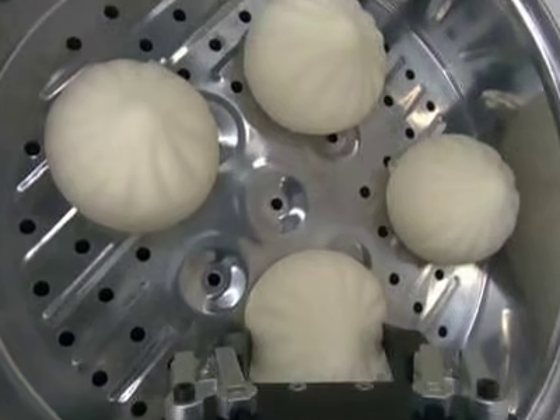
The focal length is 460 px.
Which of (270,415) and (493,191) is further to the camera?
(493,191)

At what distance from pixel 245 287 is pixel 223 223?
3.4 centimetres

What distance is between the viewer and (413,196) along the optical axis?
0.24 metres

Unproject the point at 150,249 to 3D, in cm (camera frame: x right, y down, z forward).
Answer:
(-6.2, 1.9, 22.3)

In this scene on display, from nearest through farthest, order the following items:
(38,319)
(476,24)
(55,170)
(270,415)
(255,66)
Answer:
(270,415) < (55,170) < (38,319) < (255,66) < (476,24)

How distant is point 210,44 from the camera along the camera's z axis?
0.25 meters

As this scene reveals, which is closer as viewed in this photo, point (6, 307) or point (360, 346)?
point (6, 307)

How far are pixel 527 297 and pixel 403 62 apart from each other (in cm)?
15.1

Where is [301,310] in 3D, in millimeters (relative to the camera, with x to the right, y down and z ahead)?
(11, 49, 224)

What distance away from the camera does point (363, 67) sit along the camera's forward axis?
0.22 meters

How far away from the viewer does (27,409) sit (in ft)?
0.61

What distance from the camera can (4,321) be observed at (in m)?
0.20

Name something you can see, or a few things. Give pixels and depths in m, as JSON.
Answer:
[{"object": "others", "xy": [133, 143], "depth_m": 0.172}]

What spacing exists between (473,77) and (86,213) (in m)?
0.22

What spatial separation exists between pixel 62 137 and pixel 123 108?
0.084 ft

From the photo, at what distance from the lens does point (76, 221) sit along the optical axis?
216mm

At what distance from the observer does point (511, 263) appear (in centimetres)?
25.3

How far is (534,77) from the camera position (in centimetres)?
24.1
